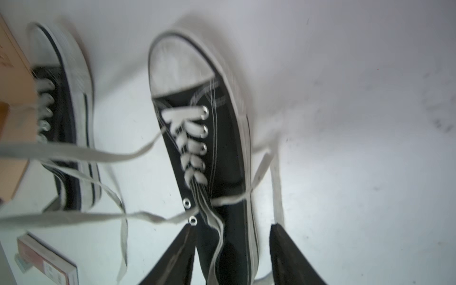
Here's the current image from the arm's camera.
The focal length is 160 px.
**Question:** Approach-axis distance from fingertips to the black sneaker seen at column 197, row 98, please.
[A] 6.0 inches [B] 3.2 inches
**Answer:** B

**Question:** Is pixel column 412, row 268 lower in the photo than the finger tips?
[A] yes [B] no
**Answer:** A

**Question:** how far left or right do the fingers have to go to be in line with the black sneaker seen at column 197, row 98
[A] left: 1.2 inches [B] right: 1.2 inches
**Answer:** A

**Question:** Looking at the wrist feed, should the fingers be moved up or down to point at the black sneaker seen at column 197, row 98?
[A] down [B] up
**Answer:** B

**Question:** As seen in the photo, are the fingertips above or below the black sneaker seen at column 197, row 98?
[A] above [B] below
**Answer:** B

